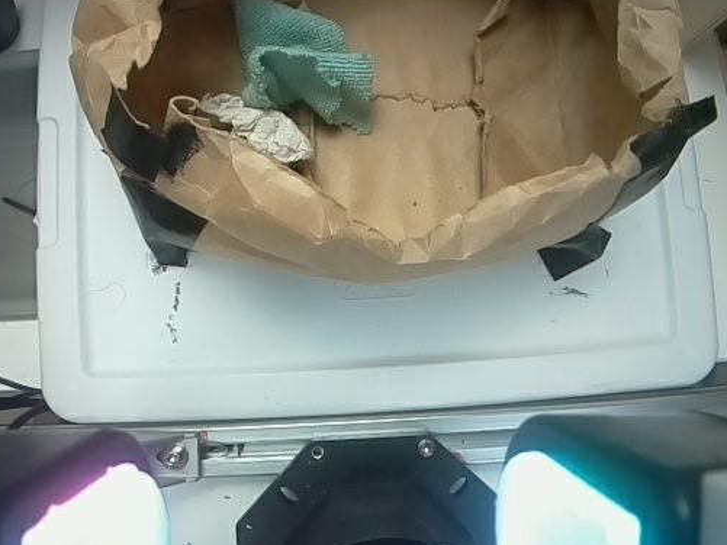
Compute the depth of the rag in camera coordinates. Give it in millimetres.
248 mm.
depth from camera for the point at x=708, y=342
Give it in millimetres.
302 mm.
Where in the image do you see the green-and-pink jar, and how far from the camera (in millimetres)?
Can't see any green-and-pink jar.
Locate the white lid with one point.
x=378, y=344
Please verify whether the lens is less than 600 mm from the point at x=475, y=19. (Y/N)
Y.
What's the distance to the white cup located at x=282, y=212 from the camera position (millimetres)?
Not in frame.
